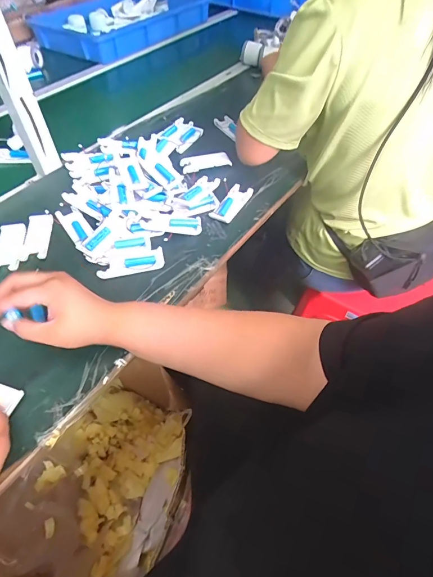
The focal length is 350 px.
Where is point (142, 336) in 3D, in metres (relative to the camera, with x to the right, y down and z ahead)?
(-0.094, 0.061, 0.439)

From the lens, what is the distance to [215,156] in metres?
0.716

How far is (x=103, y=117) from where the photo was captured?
4.287 feet

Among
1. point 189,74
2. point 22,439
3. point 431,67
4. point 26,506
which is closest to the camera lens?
point 22,439

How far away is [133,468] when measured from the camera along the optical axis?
78.8 cm

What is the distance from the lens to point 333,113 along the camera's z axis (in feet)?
1.849

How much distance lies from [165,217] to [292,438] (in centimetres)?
40.8

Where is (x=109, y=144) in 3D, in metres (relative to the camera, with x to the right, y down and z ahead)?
(-0.232, -0.312, 0.752)

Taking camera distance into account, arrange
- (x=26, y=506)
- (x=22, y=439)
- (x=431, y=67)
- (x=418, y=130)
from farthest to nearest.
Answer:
(x=26, y=506)
(x=418, y=130)
(x=431, y=67)
(x=22, y=439)

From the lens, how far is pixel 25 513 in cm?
62.7

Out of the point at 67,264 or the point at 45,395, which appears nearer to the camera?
the point at 45,395

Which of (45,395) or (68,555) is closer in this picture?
(45,395)

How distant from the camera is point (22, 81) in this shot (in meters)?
0.568

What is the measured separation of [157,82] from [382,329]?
131.9 centimetres

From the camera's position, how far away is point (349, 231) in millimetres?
699

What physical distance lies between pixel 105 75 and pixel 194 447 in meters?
1.189

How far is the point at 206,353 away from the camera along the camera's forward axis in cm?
43.9

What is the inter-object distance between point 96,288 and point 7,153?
18.22 inches

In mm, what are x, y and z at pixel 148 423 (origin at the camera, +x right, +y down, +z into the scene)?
(-170, 338, 870)

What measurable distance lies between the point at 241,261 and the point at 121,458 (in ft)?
2.792

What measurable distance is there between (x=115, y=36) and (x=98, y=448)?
115.9cm

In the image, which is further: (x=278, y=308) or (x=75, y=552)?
(x=278, y=308)

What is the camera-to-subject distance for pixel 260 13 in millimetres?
1351
